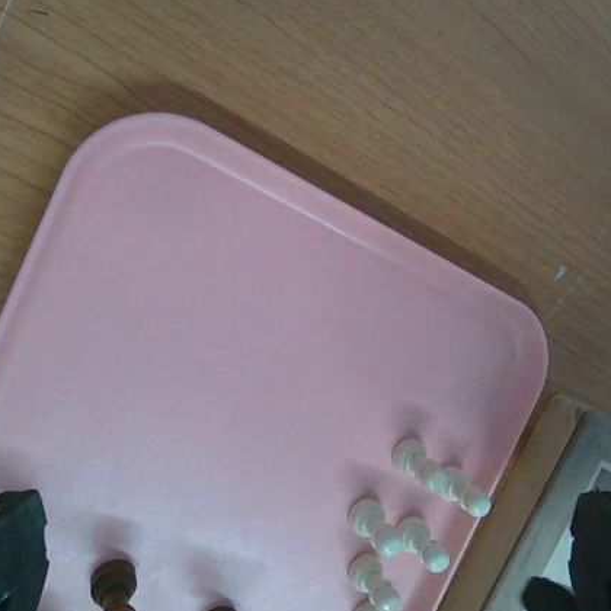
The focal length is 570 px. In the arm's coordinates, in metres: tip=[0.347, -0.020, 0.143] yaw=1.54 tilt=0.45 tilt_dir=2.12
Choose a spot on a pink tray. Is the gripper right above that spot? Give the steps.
Pink tray: pixel (217, 348)
Going straight down, the gripper lands at: (180, 353)
Gap right in the image: about 0.014 m
Gap up in the image: about 0.000 m
Image right, in the arm's axes = (cos(yaw), sin(yaw)) = (cos(1.54), sin(1.54)) = (0.031, 1.000)
Image up, in the arm's axes = (-sin(yaw), cos(yaw)) = (-1.000, 0.031)
Move = gap right * image right + gap up * image up = 0.014 * (0.031, 1.000) + 0.000 * (-1.000, 0.031) = (0.000, 0.014) m
Target = tip + move = (0.347, -0.020) + (0.000, 0.014) = (0.347, -0.006) m
Length of the move = sqrt(0.000^2 + 0.014^2) = 0.014 m
Lined up (within 0.02 m)? 0.014 < 0.02, so yes
